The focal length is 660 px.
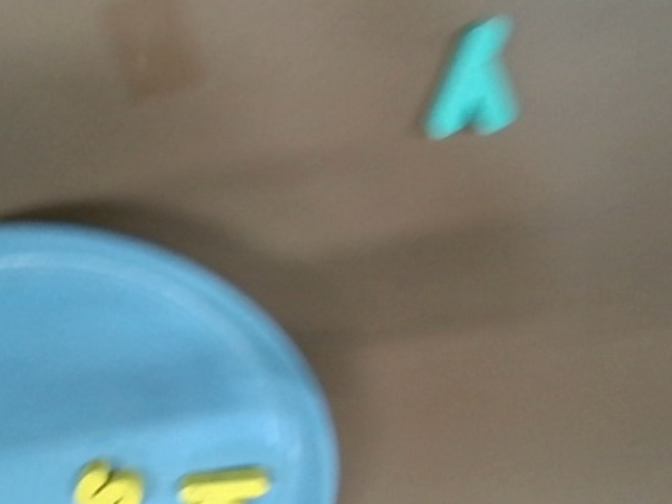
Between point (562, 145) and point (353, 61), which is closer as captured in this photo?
point (353, 61)

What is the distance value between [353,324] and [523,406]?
3.14 inches

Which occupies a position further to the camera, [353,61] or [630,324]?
[630,324]

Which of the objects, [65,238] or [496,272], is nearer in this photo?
[65,238]

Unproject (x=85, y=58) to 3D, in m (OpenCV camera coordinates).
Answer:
(-0.075, -0.058, 0.193)

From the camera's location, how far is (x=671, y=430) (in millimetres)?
282

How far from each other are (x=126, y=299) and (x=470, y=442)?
148mm

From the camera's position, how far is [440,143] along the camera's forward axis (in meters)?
0.222

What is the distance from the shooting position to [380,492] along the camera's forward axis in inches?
10.58

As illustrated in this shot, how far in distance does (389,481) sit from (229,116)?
159mm

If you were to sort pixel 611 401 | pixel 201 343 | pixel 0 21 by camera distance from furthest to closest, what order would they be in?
pixel 611 401
pixel 201 343
pixel 0 21

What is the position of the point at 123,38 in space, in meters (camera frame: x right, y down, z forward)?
(-0.064, -0.064, 0.193)

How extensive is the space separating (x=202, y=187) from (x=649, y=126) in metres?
0.151

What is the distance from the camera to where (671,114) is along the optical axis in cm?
23.3

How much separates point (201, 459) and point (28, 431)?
64 mm

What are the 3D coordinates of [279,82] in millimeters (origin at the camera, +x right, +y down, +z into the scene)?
(-18, -53, 206)

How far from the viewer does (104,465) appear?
0.236 metres

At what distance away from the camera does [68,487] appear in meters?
0.237

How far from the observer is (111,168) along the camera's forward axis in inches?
8.08

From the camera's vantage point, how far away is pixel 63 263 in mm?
202

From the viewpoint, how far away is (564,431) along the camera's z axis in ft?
0.896

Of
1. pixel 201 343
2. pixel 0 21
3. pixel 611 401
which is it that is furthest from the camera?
pixel 611 401

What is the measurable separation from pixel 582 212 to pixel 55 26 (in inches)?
7.25
